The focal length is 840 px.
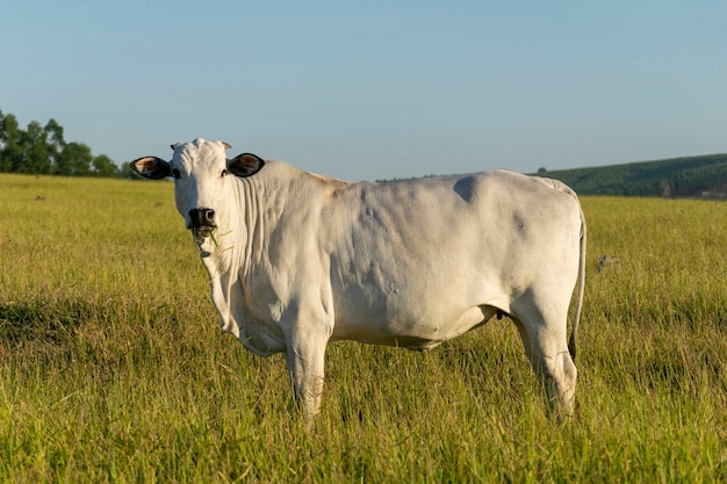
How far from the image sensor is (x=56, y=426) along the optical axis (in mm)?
4484

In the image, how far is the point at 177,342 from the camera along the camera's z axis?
707cm

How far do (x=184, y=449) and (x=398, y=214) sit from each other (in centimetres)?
217

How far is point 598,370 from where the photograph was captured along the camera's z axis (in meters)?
6.32

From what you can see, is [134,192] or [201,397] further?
[134,192]

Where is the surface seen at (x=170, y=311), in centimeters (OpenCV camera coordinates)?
(-181, 65, 790)

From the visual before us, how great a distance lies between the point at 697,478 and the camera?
3.45 metres

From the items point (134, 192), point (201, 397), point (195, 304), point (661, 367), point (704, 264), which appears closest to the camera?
point (201, 397)

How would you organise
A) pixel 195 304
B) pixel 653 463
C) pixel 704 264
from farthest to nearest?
1. pixel 704 264
2. pixel 195 304
3. pixel 653 463

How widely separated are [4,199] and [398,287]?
2559cm

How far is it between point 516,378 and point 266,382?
186 cm

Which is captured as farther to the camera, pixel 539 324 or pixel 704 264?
pixel 704 264

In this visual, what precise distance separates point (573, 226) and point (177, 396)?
283 cm

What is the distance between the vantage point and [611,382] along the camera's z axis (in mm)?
6070

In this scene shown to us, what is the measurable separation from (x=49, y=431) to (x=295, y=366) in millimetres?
1489

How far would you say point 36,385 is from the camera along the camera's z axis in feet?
18.0

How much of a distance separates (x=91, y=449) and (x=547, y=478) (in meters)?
2.23

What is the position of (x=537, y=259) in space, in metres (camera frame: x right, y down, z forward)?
(1.13, 0.11, 5.49)

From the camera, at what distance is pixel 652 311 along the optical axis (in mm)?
8414

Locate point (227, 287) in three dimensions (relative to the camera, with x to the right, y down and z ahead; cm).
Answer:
(-92, 31, 569)

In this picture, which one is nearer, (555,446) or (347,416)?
(555,446)

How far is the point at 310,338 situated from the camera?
527cm

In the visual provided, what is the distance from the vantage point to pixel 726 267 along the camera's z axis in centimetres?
1119
